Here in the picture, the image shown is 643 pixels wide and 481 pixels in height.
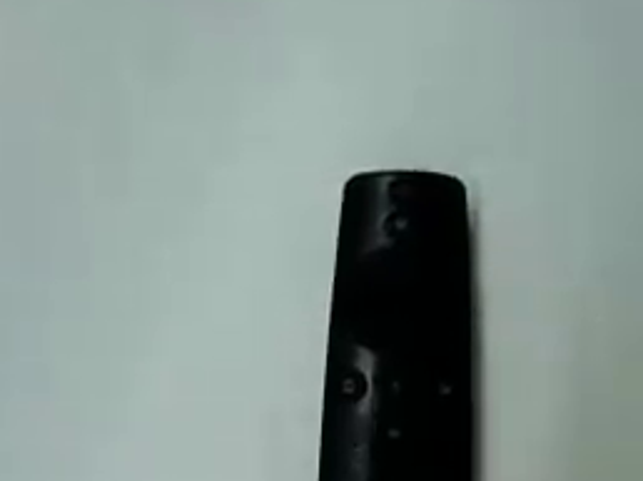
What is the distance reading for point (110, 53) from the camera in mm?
249

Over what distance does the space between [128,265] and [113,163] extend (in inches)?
2.06

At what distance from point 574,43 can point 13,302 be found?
10.13 inches

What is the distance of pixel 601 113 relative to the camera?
0.604 feet

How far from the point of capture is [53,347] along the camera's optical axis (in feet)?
0.548

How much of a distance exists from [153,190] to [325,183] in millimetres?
66

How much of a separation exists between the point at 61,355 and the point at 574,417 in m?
0.167

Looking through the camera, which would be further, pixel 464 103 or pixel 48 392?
pixel 464 103

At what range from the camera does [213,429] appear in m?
0.144

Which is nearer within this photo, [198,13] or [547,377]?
[547,377]

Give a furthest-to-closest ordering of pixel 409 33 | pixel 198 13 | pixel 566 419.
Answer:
pixel 198 13 > pixel 409 33 > pixel 566 419

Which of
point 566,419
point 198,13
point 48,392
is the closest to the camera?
point 566,419

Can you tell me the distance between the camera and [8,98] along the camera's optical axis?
252 mm

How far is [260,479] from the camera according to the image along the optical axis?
135mm

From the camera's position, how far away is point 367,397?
11.7cm

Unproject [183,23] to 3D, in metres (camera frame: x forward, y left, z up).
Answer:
(0.250, 0.073, 0.113)

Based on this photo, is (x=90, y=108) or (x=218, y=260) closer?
(x=218, y=260)

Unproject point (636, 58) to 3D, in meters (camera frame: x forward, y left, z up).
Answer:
(0.199, -0.138, 0.089)

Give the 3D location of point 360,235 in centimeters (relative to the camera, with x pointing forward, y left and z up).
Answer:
(13.7, -1.0, 0.1)

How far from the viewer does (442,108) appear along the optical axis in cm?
19.3

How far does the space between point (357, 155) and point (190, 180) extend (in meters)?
0.062

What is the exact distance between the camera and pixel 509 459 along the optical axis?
0.127 meters

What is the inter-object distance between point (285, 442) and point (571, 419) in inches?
3.22
